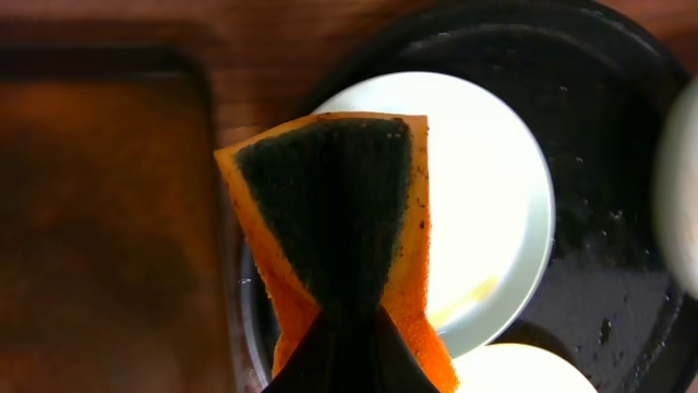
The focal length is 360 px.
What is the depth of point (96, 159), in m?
0.199
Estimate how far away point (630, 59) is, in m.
0.249
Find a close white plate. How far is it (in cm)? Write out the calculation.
Position in the image: (491, 186)
Edge pixels: (396, 73), (524, 306)
Size in the image = √((524 − 396)² + (306 − 73)²) = 266 px
Real size ≈ 17.2 cm
Depth = focal length × real size / size in the image = 360 × 17.2 / 266 = 23.3 cm
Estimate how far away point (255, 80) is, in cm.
21.2
